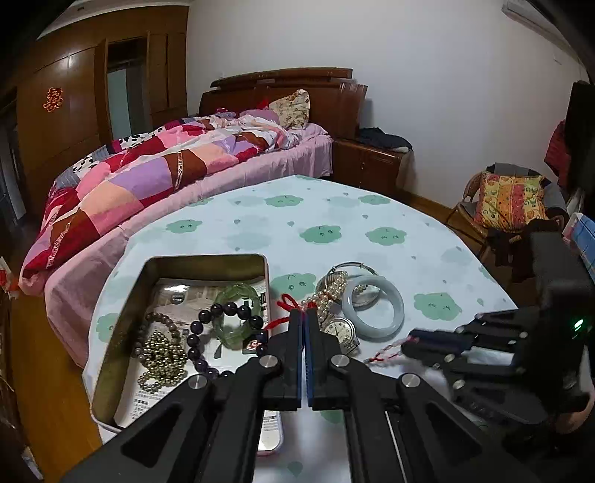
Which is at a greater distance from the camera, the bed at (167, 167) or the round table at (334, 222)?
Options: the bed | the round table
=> the bed
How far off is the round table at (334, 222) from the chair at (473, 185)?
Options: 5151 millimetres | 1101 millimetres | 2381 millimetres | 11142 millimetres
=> 1101 millimetres
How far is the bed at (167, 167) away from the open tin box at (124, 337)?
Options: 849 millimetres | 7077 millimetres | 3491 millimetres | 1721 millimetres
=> 849 millimetres
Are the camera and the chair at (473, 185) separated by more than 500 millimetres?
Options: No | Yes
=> Yes
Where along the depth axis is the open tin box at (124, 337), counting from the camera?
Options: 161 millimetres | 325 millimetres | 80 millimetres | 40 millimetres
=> 161 millimetres
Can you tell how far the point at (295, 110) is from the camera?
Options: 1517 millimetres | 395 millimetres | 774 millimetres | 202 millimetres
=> 1517 millimetres
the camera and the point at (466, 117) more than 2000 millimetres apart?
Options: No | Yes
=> No
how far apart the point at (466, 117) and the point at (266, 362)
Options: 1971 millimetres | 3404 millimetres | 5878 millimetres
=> 1971 millimetres
